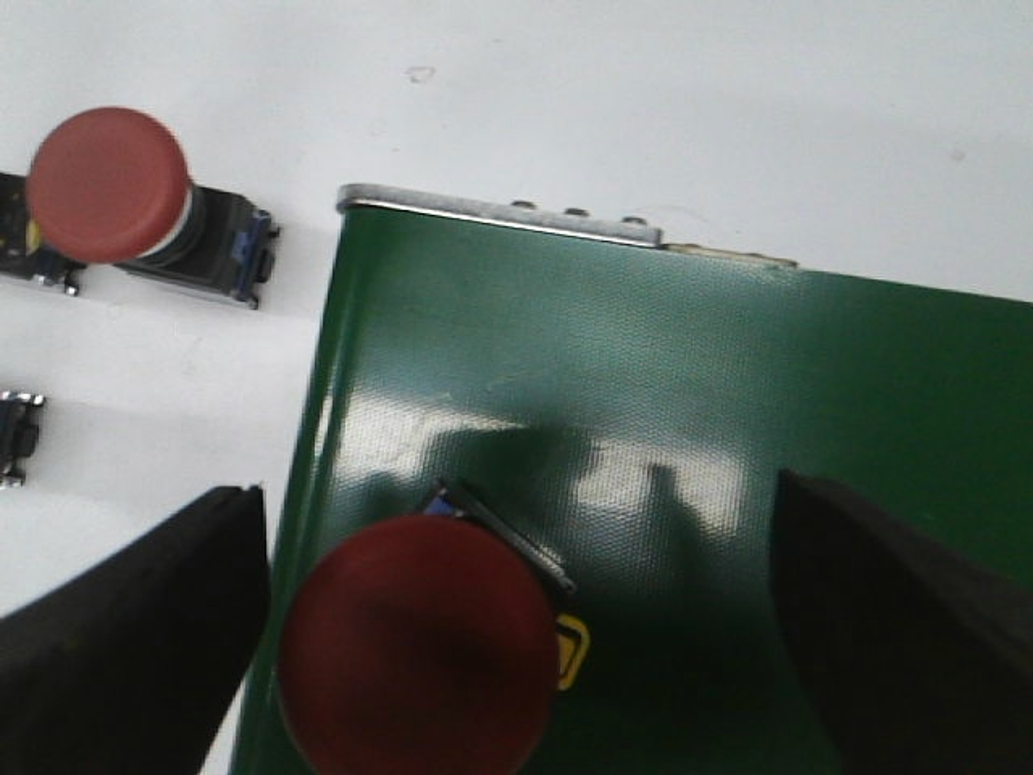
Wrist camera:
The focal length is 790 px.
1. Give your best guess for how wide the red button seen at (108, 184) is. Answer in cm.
3.7 cm.
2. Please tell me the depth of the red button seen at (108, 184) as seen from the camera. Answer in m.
0.189 m.
